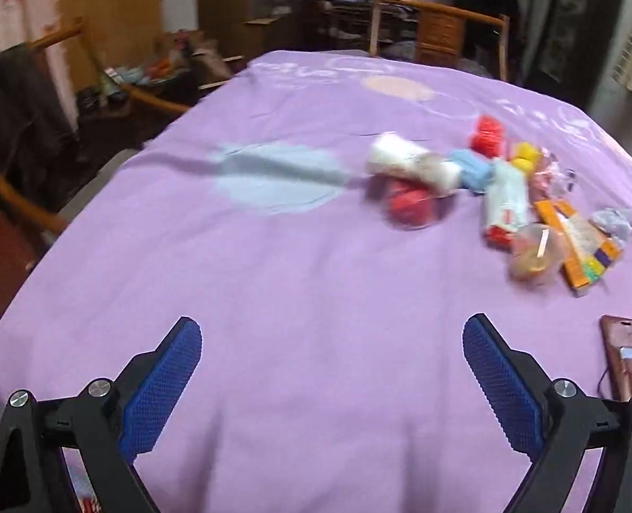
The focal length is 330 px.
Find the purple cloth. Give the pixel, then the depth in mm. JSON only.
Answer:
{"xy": [278, 286], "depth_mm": 244}

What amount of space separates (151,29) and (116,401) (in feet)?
8.560

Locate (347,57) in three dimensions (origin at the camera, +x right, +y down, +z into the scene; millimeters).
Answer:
(80, -527, 756)

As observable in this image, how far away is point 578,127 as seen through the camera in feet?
1.796

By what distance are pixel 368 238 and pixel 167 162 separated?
23.7 cm

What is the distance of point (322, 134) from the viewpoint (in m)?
0.420

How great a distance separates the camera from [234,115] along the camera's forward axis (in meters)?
0.446

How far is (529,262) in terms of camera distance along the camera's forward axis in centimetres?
23.0

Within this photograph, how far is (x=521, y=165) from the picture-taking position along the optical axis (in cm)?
33.8

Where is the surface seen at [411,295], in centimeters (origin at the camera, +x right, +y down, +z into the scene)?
(7.2, 3.0, 24.1)

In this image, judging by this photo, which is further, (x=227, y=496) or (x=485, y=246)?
(x=485, y=246)

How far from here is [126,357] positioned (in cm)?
18.8

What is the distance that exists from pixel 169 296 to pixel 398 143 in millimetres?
239

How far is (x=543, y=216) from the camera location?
10.65 inches

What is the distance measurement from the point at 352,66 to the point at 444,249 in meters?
0.608

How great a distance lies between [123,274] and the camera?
9.34 inches

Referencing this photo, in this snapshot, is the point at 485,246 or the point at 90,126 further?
the point at 90,126

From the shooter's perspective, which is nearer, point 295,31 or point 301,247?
point 301,247
